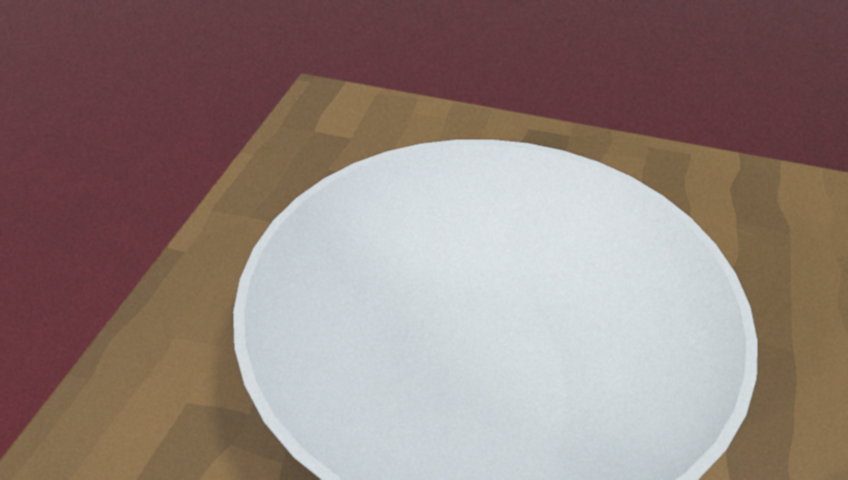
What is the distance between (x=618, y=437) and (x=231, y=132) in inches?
60.61

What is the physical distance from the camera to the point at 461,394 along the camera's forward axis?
24.8cm

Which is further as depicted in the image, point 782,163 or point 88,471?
point 782,163

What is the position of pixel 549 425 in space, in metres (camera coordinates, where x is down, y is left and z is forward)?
(0.058, -0.039, 0.240)

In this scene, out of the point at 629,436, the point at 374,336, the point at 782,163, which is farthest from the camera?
the point at 782,163

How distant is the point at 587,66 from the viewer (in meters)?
1.880

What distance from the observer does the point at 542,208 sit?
288 mm

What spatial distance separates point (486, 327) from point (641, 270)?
0.189ft

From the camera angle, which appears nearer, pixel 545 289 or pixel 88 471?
pixel 88 471

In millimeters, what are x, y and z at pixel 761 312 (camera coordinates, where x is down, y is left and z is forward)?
(26, -123, 280)

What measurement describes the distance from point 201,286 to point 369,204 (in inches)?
2.76

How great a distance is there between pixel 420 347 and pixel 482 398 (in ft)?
0.094

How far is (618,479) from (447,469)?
49 mm

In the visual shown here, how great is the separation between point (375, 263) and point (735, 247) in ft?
0.471

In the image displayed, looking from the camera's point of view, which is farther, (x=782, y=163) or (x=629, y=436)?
(x=782, y=163)

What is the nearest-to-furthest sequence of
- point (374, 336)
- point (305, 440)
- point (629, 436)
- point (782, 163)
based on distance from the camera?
point (305, 440), point (629, 436), point (374, 336), point (782, 163)

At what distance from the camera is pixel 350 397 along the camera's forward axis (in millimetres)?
243

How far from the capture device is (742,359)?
0.218 meters

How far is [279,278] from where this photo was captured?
250 mm

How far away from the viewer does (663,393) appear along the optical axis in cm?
23.7

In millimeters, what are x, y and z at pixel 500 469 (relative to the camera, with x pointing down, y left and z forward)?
(68, -23, 229)

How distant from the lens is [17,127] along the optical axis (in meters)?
1.669

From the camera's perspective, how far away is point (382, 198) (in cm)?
28.3
